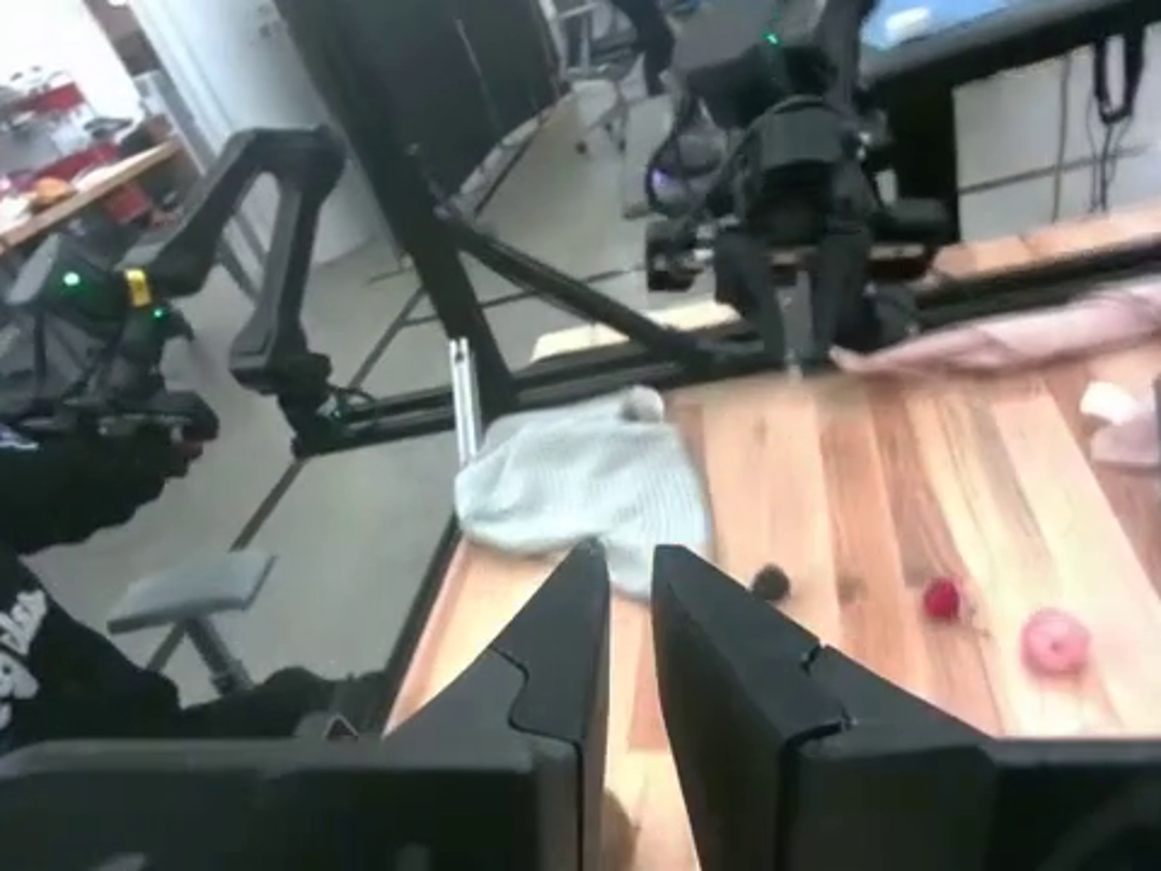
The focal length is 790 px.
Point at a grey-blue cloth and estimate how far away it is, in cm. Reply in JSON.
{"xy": [581, 473], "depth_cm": 70.6}
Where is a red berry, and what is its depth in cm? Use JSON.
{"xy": [942, 596], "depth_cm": 48.0}
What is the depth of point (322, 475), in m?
2.78
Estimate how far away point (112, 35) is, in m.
4.08
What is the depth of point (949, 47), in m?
0.93
